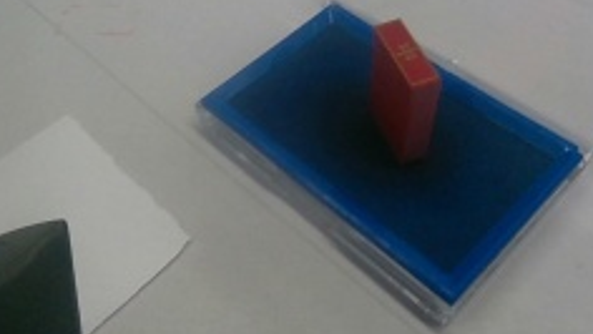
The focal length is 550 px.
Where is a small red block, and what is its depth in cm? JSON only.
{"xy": [405, 89], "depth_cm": 18.1}
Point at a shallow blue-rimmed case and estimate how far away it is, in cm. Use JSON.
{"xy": [355, 217], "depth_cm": 20.0}
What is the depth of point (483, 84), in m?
0.249
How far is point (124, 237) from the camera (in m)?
0.221
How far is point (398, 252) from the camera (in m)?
0.191
